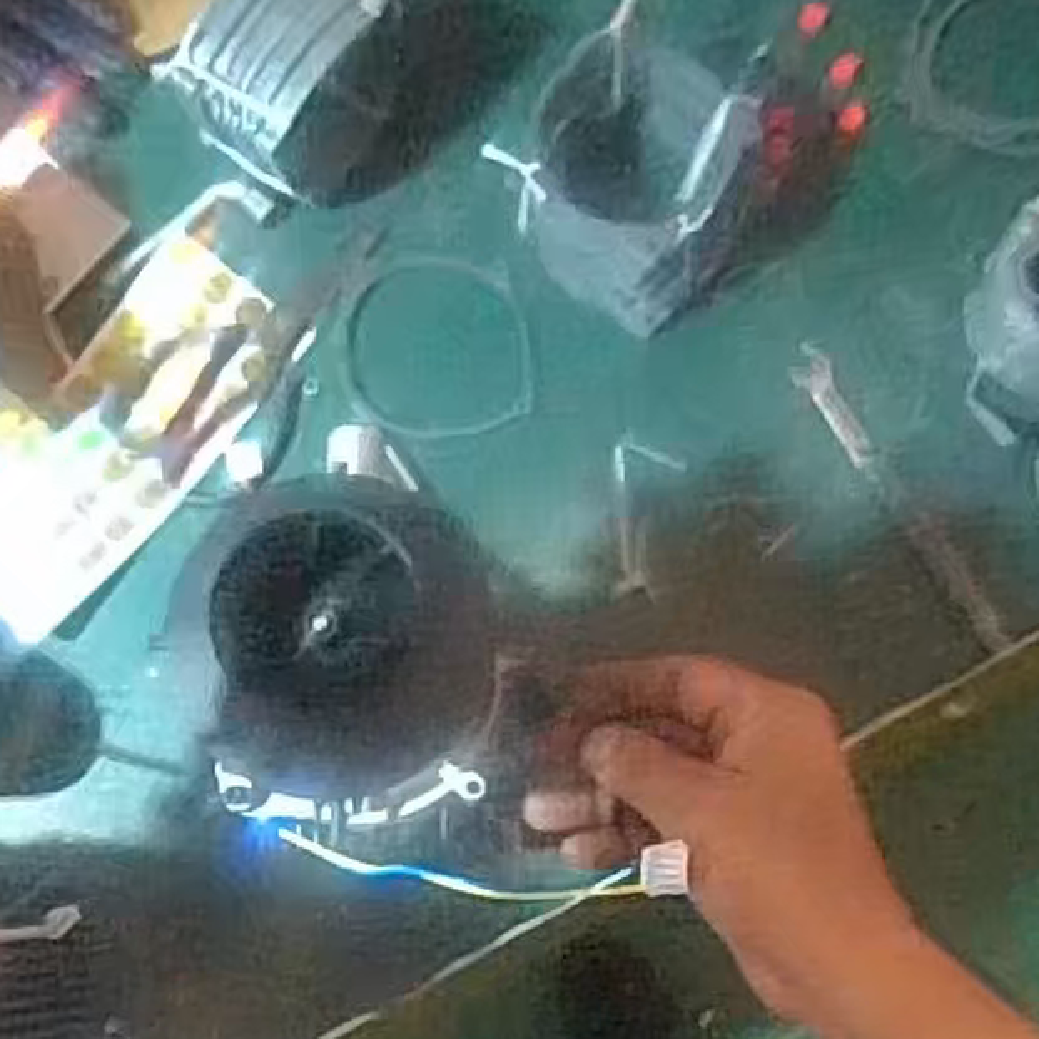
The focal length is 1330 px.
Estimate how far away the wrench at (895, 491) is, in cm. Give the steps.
Opposite edges: (799, 356), (1006, 649)
Real span parallel to the image plane ≈ 20.1 cm
Span in the image = sqrt((1006 - 799)^2 + (649 - 356)^2) = 359 px
Distance from the camera = focal length * real span / span in the image = 1330 * 20.1 / 359 = 74.5 cm
